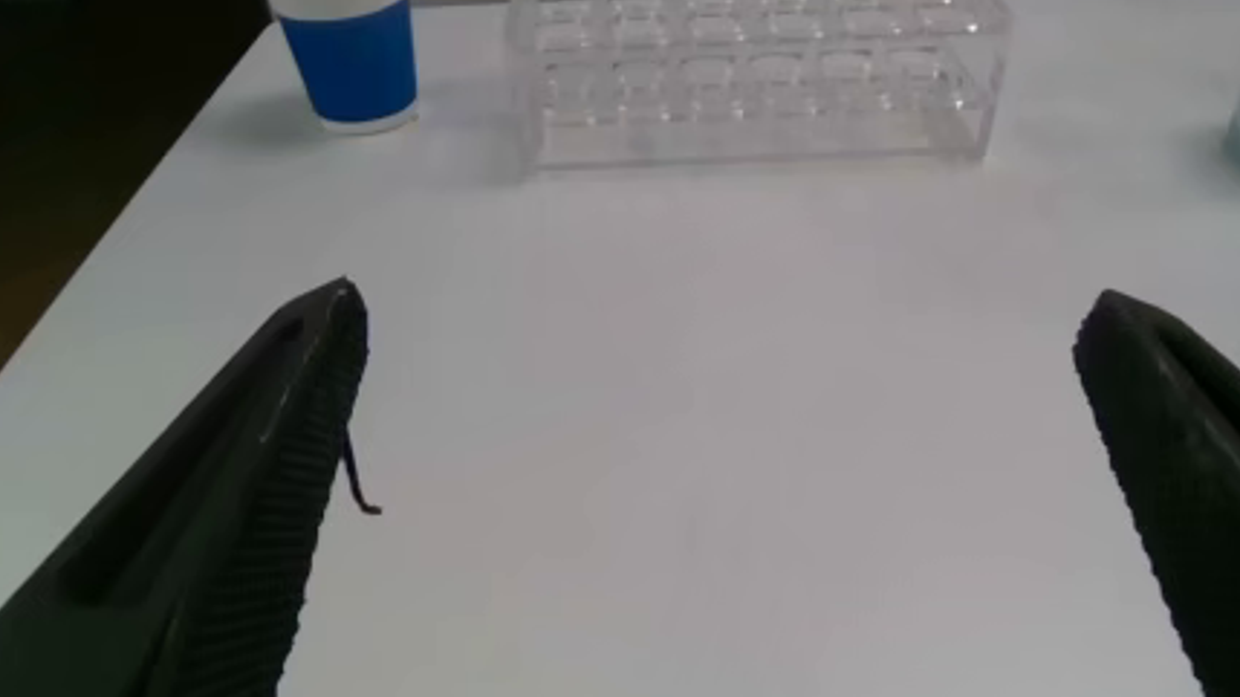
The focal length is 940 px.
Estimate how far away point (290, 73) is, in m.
0.588
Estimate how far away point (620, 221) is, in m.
0.442
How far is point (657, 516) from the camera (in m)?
0.310
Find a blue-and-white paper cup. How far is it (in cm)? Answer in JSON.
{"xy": [345, 7], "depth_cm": 46.9}
